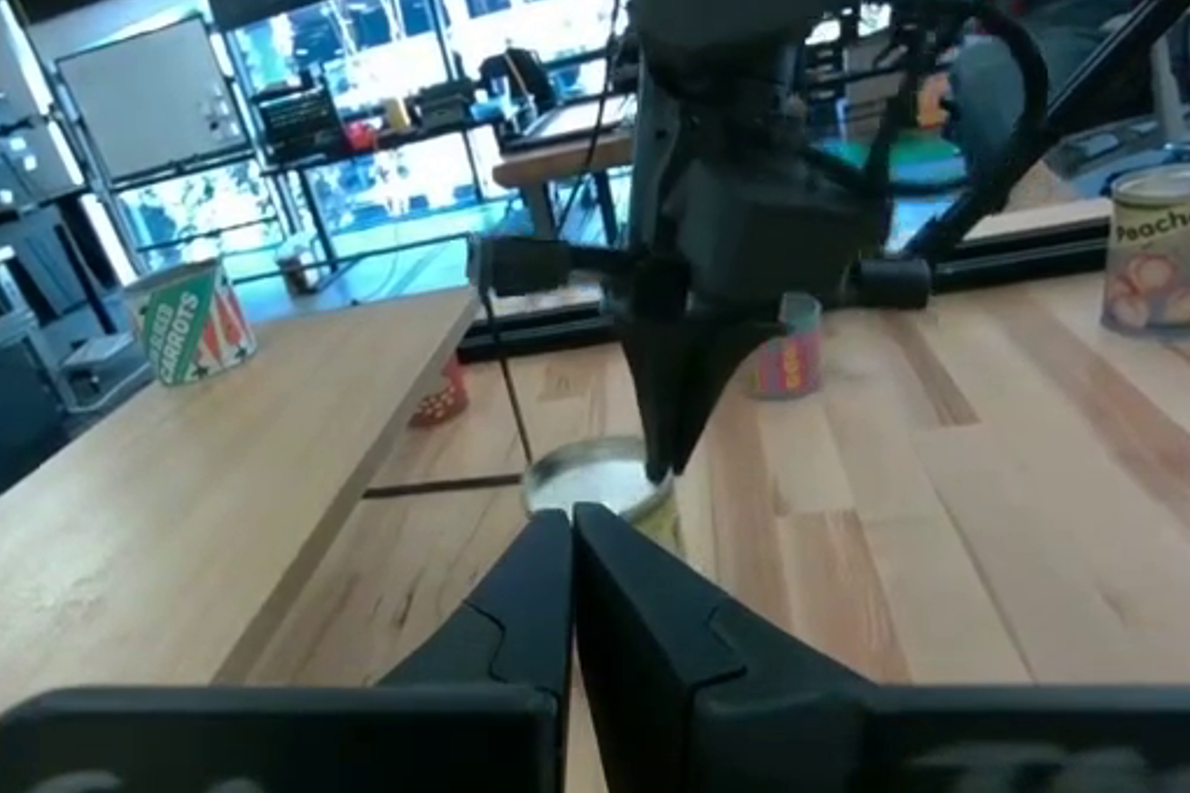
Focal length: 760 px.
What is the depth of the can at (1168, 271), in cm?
49.0
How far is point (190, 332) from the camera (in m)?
0.442
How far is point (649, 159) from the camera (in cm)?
29.2
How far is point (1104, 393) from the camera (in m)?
0.467
